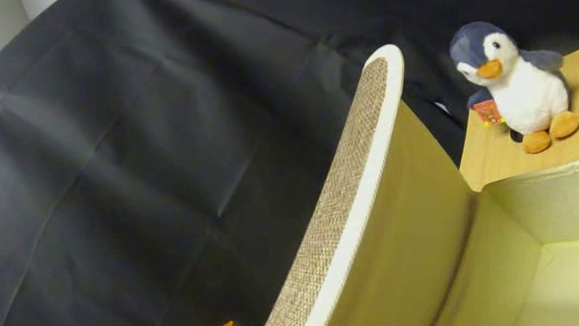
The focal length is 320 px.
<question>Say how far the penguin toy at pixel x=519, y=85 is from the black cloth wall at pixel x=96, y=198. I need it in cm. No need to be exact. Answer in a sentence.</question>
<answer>Measured point to point, the penguin toy at pixel x=519, y=85 and the black cloth wall at pixel x=96, y=198 are 90 centimeters apart.</answer>
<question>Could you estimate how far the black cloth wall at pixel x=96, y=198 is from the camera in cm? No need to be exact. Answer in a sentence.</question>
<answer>The camera sees the black cloth wall at pixel x=96, y=198 at a depth of 69 centimeters.</answer>
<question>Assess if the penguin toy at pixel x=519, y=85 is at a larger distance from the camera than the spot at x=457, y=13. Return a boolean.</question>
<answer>false</answer>
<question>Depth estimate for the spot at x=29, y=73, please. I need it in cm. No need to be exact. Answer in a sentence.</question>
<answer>From the lens, the spot at x=29, y=73 is about 74 centimeters away.</answer>
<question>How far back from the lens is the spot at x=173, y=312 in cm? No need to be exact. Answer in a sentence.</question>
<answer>The depth of the spot at x=173, y=312 is 65 centimeters.</answer>
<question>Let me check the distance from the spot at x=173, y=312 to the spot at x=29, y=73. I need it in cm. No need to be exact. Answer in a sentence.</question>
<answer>The actual distance between the spot at x=173, y=312 and the spot at x=29, y=73 is close to 93 centimeters.</answer>
